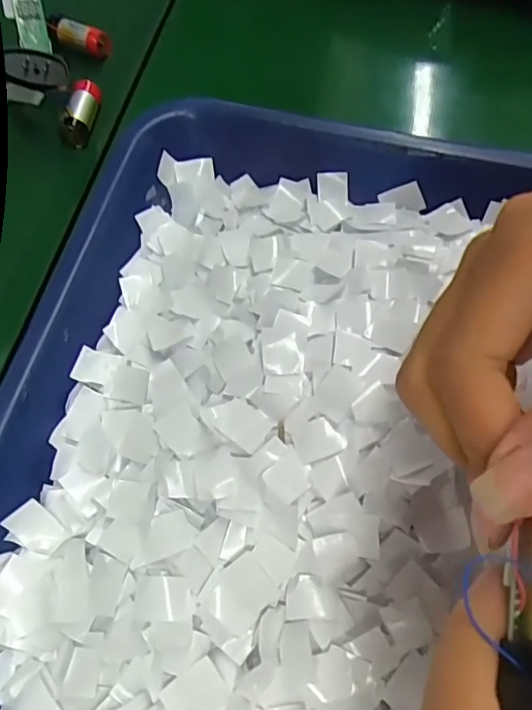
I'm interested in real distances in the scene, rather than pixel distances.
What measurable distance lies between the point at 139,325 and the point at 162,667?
5.34 inches

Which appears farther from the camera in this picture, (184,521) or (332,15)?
(332,15)

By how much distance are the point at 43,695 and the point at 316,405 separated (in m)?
0.142

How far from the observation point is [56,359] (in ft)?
0.733

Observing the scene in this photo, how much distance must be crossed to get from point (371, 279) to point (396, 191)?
59 millimetres

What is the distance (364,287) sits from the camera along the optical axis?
23.7 centimetres

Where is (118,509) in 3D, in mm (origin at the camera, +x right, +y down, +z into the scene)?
(-58, 60, 210)

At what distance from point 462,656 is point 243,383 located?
0.427 ft

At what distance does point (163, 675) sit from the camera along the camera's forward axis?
7.29 inches

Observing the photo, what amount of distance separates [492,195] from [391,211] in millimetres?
48

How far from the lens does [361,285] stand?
0.238m

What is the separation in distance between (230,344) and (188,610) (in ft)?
0.337

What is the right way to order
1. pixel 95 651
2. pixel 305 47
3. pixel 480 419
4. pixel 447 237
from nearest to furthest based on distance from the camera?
pixel 480 419
pixel 95 651
pixel 447 237
pixel 305 47

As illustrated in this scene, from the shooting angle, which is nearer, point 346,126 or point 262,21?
point 346,126

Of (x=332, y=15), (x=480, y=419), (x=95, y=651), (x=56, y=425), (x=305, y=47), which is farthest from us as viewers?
(x=305, y=47)

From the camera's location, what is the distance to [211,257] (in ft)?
0.826

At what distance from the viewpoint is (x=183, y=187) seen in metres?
0.276

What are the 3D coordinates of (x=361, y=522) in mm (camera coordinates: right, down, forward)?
(35, 60, 193)

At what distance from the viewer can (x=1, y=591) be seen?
19.9 centimetres

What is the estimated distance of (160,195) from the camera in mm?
274

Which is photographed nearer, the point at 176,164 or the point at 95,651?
the point at 95,651

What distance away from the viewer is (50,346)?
0.728 feet

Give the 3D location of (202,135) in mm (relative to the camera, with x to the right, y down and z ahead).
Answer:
(-32, -112, 272)
